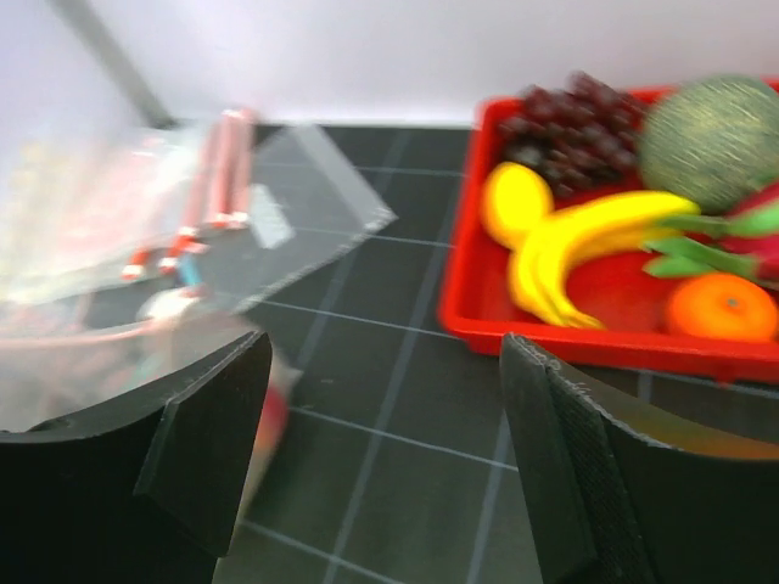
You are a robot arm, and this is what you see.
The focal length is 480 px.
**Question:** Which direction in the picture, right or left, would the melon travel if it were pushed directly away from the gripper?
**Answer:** right

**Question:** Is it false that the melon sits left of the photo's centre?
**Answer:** yes

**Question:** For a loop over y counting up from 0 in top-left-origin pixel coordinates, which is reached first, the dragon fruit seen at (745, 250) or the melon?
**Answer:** the melon

